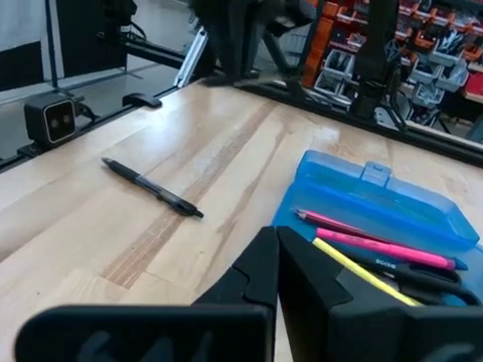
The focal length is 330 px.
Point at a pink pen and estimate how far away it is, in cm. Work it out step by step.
Position in the image: (415, 255)
Opposite edges: (316, 232), (466, 268)
Span in the image = √((466 - 316)² + (268 - 232)²) = 154 px
Actual span ≈ 15.2 cm
Depth = focal length · actual span / span in the image = 330 · 15.2 / 154 = 32.6 cm
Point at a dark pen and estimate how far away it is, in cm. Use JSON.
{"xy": [182, 206], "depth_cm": 33.3}
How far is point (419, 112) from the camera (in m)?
2.051
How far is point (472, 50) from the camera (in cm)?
181.9
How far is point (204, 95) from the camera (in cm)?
63.4
